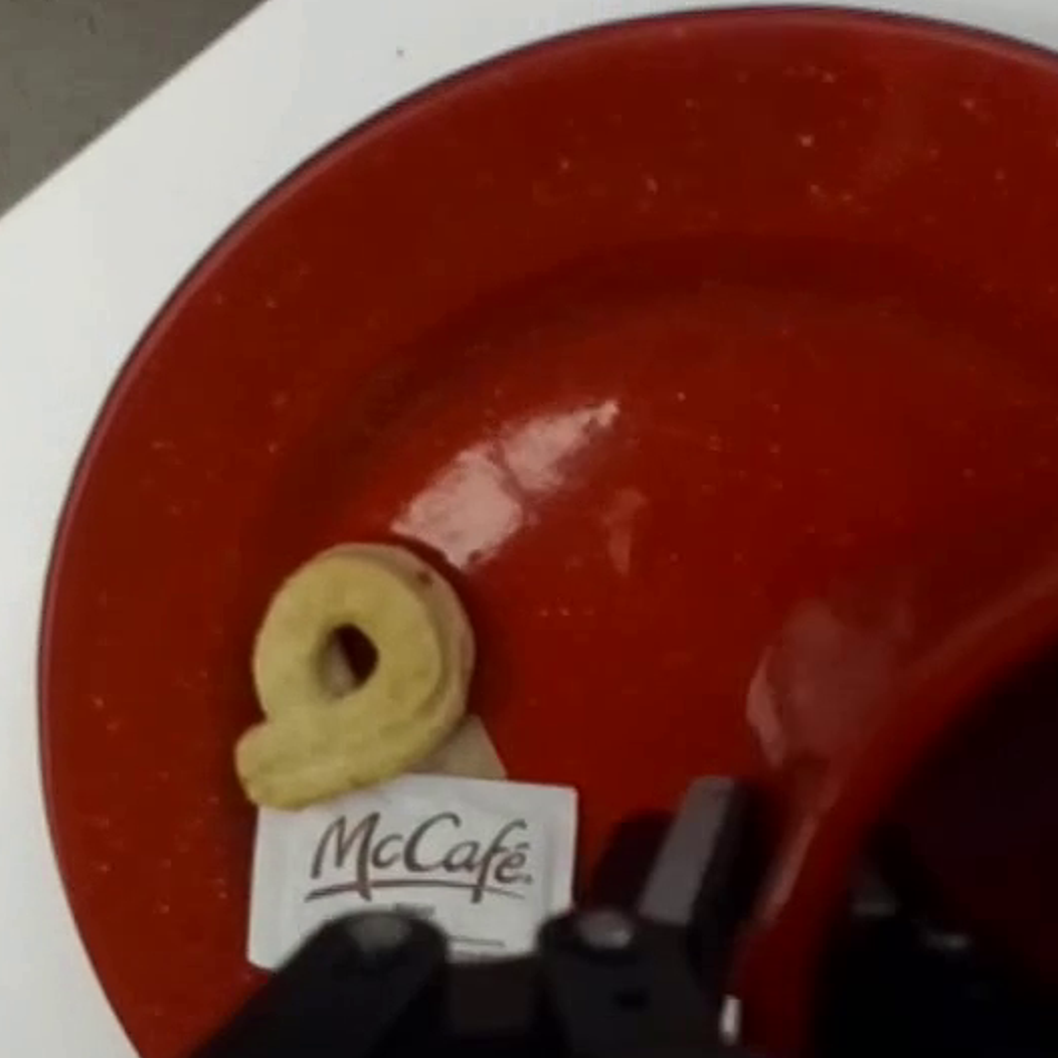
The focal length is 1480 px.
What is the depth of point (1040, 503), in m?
0.258
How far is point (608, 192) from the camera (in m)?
0.245
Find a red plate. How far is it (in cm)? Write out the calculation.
Position in the image: (769, 290)
Endpoints: (453, 81), (754, 670)
Span in pixels = sqrt((754 - 453)**2 + (670 - 81)**2) = 661 px
Real span ~ 11.6 cm
Depth = focal length * real span / span in pixels = 1480 * 11.6 / 661 = 26.0 cm
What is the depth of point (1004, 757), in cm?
19.8
